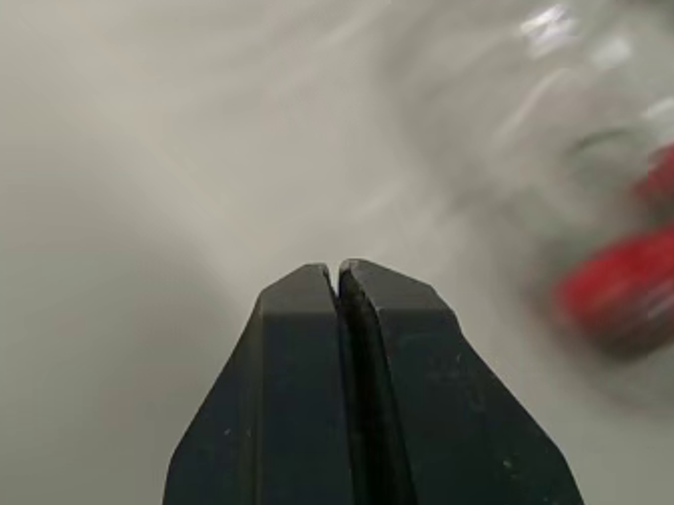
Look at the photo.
**Find the distance between point [522, 189] and the camera. I need it in millimeters. Digits only.**
233

**Find the distance between point [221, 217] and the camera. I need it in millimeters. Digits only.**
165

**Find the distance between point [368, 61] and the camera. I need it in millimeters. Digits only.**
222

